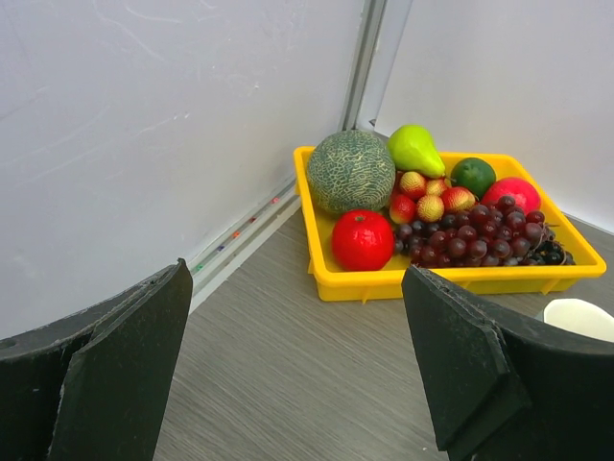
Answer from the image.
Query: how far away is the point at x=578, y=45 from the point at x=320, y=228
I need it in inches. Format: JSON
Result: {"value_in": 17.6}
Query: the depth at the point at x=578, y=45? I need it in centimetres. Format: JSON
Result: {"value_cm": 52.7}
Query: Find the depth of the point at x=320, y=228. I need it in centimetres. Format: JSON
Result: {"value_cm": 51.9}
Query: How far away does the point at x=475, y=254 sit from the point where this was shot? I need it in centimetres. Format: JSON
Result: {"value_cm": 41.6}
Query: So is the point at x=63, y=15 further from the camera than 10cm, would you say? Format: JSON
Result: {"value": true}
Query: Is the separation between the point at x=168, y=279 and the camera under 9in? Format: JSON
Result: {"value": true}
